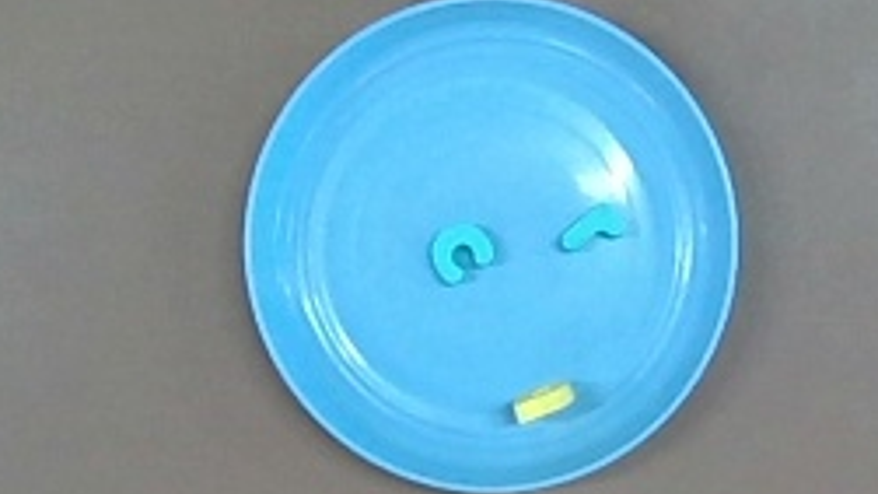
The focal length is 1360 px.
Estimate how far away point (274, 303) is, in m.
0.552
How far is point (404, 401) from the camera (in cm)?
56.5
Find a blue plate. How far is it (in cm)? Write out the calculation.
Pixel: (491, 208)
Endpoints: (246, 243), (736, 243)
Size in the image = 736 − 246 = 490 px
Actual size ≈ 19.7 cm
Depth = focal length × actual size / size in the image = 1360 × 19.7 / 490 = 54.7 cm
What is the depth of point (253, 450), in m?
0.578
